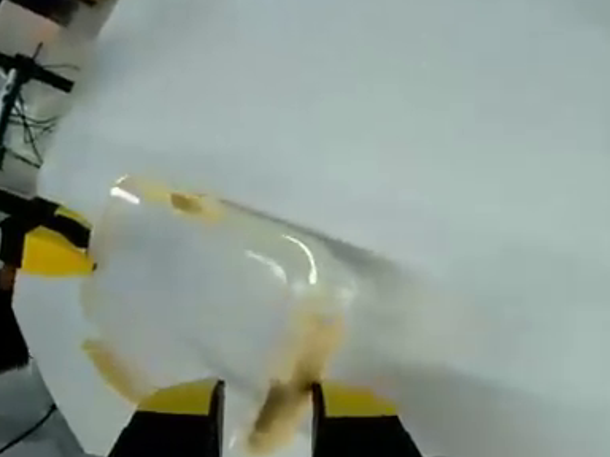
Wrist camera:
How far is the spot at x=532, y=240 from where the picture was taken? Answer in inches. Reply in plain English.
5.7 inches.

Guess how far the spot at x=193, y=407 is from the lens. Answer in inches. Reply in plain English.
The depth is 3.2 inches.

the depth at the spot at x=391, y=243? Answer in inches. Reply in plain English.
About 7.2 inches.

